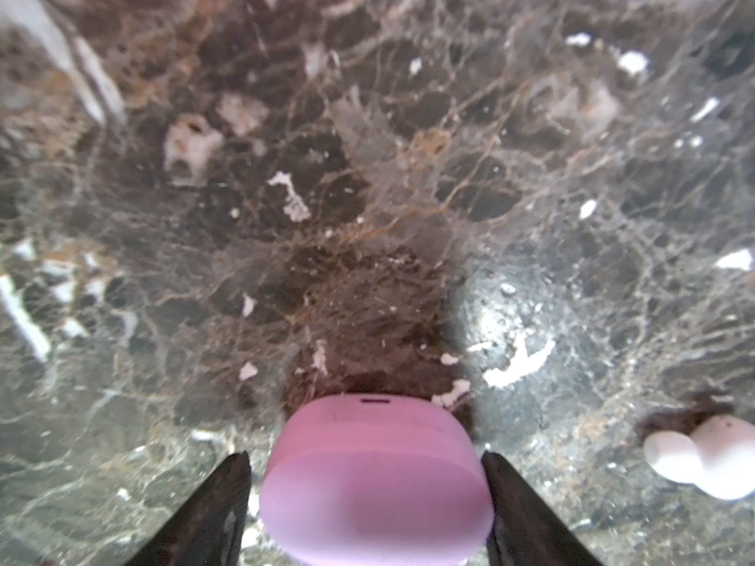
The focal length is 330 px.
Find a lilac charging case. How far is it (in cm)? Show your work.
Pixel: (376, 489)
Edges: (263, 480), (486, 480)
Size in pixels = 486 - 263 = 223 px
True size ≈ 5.4 cm
Distance from the camera = focal length × true size / size in pixels = 330 × 5.4 / 223 = 8.0 cm
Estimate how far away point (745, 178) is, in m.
0.077
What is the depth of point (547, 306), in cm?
8.9
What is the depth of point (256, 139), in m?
0.079
